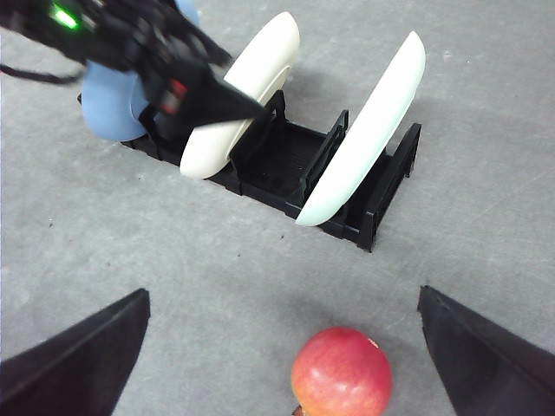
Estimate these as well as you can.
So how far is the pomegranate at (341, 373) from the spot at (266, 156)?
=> 28.4 centimetres
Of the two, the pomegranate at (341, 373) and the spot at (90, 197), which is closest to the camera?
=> the pomegranate at (341, 373)
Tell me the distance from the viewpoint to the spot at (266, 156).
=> 49.7 centimetres
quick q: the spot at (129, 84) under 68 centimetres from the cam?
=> yes
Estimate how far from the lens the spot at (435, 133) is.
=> 48.0 centimetres
